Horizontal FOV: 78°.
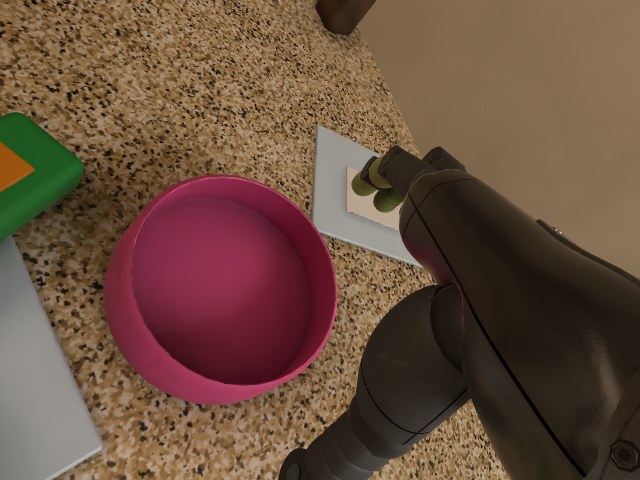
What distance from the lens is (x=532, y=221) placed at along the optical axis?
10.3 cm

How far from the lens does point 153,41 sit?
0.38 meters

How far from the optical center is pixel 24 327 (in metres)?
0.24

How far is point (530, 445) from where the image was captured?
2.69 inches

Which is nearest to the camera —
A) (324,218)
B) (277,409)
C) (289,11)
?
(277,409)

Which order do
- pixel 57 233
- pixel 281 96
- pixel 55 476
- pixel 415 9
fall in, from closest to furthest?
pixel 55 476
pixel 57 233
pixel 281 96
pixel 415 9

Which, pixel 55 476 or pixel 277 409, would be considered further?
pixel 277 409

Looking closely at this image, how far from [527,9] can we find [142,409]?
1.16 metres

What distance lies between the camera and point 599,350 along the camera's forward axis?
0.213 feet

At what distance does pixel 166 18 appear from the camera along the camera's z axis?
397 mm

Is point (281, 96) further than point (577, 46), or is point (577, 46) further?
point (577, 46)

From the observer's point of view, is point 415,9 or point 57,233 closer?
point 57,233

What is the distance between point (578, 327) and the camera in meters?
0.07

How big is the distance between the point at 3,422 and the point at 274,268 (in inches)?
8.03

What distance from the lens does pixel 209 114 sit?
1.252 feet

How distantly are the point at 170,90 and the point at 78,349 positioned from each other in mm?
238

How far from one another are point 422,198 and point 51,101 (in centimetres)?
31.1

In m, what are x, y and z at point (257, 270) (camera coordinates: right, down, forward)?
(-0.054, 0.026, 0.342)

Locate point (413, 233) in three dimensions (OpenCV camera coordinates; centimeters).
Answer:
(2.9, -0.2, 12.2)

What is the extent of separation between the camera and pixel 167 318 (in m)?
0.29

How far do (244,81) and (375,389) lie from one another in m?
0.39

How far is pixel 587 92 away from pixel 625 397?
1085mm

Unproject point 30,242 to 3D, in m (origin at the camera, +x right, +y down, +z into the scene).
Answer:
(-0.191, 0.002, 0.261)
